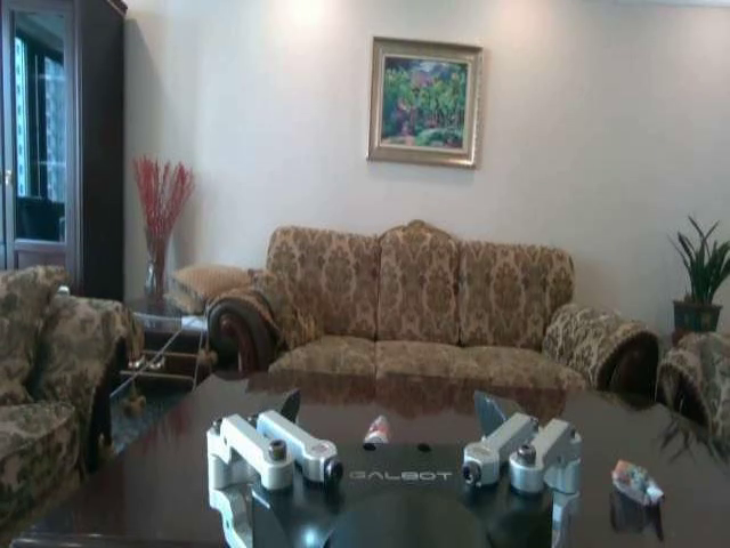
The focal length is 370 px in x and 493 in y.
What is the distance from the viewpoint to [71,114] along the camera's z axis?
233.7 centimetres

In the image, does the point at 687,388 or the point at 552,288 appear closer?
the point at 687,388

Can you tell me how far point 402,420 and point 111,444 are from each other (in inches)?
46.52

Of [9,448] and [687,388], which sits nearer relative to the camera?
[9,448]

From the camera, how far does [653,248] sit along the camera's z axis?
2.785 meters

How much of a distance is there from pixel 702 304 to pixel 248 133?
3.346 metres

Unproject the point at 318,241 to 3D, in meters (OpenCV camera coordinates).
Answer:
(-0.346, -0.174, 2.518)

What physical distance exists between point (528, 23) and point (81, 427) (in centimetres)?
318.9

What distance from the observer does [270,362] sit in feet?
6.290

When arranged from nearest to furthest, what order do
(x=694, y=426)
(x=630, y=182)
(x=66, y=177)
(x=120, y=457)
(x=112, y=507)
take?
(x=112, y=507)
(x=120, y=457)
(x=694, y=426)
(x=66, y=177)
(x=630, y=182)

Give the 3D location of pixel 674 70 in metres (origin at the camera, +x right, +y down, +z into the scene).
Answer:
(2.269, -1.142, 2.746)

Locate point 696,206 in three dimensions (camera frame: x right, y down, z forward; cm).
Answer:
(245.9, -38.9, 277.2)

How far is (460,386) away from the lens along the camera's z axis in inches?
57.33

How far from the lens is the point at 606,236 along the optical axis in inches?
109.68

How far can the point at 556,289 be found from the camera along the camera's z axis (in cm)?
246.5

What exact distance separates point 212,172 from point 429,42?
5.798 feet

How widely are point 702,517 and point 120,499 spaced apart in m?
1.178

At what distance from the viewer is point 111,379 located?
1402mm

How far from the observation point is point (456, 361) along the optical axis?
1981mm

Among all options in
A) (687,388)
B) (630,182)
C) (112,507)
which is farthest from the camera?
(630,182)

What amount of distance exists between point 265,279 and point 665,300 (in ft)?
9.603

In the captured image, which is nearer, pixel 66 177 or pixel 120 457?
pixel 120 457

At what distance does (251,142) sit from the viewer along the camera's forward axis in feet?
9.093
